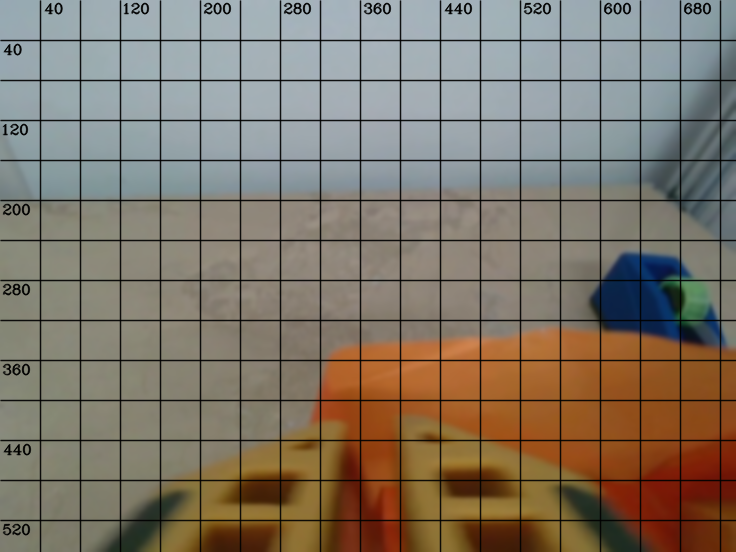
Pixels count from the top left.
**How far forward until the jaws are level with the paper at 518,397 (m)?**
Roughly 0.032 meters

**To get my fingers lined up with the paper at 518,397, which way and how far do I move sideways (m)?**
Right by 0.044 meters

